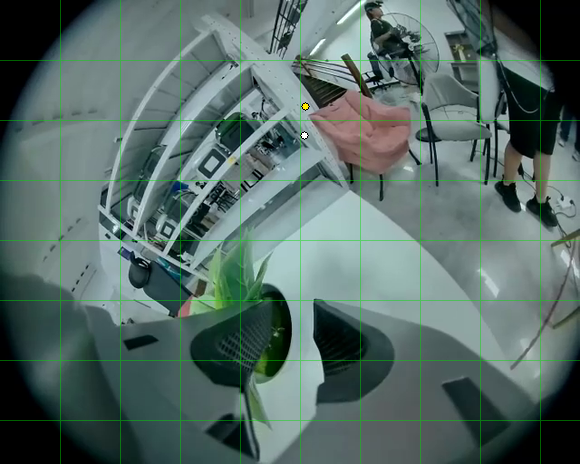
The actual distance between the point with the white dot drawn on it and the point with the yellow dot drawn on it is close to 29.0 cm.
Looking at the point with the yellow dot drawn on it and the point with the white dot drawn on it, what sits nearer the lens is the point with the yellow dot drawn on it.
